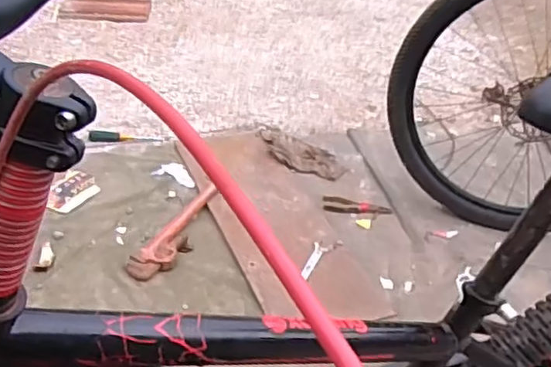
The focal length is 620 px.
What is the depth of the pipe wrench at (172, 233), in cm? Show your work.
Edge pixels: (129, 275), (218, 192)
Physical size across the line of sight ≈ 29.2 cm
Apparent size = sqrt((218 - 129)^2 + (275 - 192)^2) = 122 px
Depth = focal length * physical size / apparent size = 620 * 29.2 / 122 = 148.4 cm
